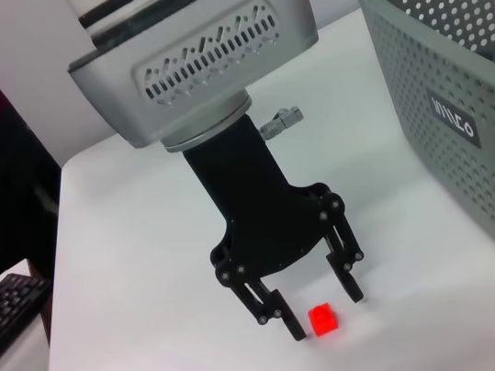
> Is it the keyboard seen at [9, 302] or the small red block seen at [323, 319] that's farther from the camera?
keyboard
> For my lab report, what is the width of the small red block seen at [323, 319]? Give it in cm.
1.8
